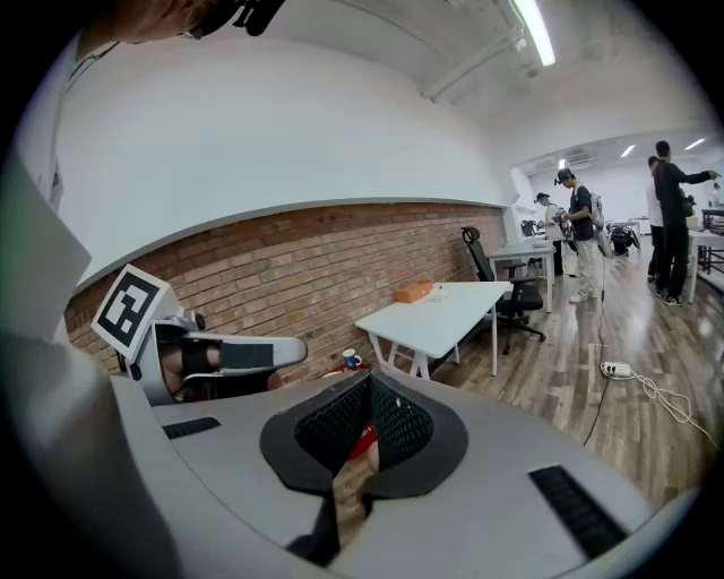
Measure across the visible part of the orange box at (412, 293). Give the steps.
Physical size ≈ 28.7 cm
Opposite edges: (395, 300), (433, 285)
Apparent size = √((433 - 395)² + (300 - 285)²) = 41 px
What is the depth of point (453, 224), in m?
1.586
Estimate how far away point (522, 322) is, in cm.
144.2
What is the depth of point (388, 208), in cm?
115.9
